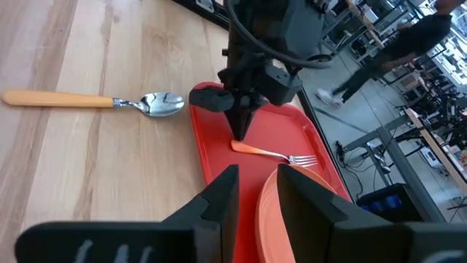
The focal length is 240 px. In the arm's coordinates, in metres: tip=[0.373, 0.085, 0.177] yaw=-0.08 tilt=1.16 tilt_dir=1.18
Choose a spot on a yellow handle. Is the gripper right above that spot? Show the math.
Yellow handle: at (17, 97)
Going straight down, the gripper lands at: (135, 253)
Error right in the picture: about -0.147 m
Error up in the picture: about 0.114 m
Picture right, in the arm's axes = (cos(yaw), sin(yaw)) = (cos(-0.08), sin(-0.08)) = (0.997, -0.080)
Picture up, in the arm's axes = (-sin(yaw), cos(yaw)) = (0.080, 0.997)
Move = error right * picture right + error up * picture up = -0.147 * (0.997, -0.080) + 0.114 * (0.080, 0.997) = (-0.137, 0.125) m
Goal = tip + move = (0.373, 0.085) + (-0.137, 0.125) = (0.236, 0.210) m
Length of the move = sqrt((-0.137)^2 + 0.125^2) = 0.185 m
Lined up (within 0.02 m)? 0.185 >= 0.02, so no
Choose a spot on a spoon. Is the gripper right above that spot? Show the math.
Spoon: at (159, 104)
Going straight down, the gripper lands at: (135, 253)
Error right in the picture: about -0.018 m (as if seen from straight overhead; perspective puts the point's pixel right of the landing spot)
Error up in the picture: about 0.179 m
Picture right, in the arm's axes = (cos(yaw), sin(yaw)) = (cos(-0.08), sin(-0.08)) = (0.997, -0.080)
Picture up, in the arm's axes = (-sin(yaw), cos(yaw)) = (0.080, 0.997)
Move = error right * picture right + error up * picture up = -0.018 * (0.997, -0.080) + 0.179 * (0.080, 0.997) = (-0.004, 0.180) m
Goal = tip + move = (0.373, 0.085) + (-0.004, 0.180) = (0.369, 0.265) m
Length of the move = sqrt((-0.004)^2 + 0.180^2) = 0.180 m
Lined up (within 0.02 m)? 0.180 >= 0.02, so no
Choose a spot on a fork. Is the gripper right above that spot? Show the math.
Fork: at (305, 161)
Going straight down, the gripper lands at: (135, 253)
Error right in the picture: about 0.300 m
Error up in the picture: about 0.218 m
Picture right, in the arm's axes = (cos(yaw), sin(yaw)) = (cos(-0.08), sin(-0.08)) = (0.997, -0.080)
Picture up, in the arm's axes = (-sin(yaw), cos(yaw)) = (0.080, 0.997)
Move = error right * picture right + error up * picture up = 0.300 * (0.997, -0.080) + 0.218 * (0.080, 0.997) = (0.317, 0.193) m
Goal = tip + move = (0.373, 0.085) + (0.317, 0.193) = (0.690, 0.278) m
Length of the move = sqrt(0.317^2 + 0.193^2) = 0.371 m
Lined up (within 0.02 m)? 0.371 >= 0.02, so no
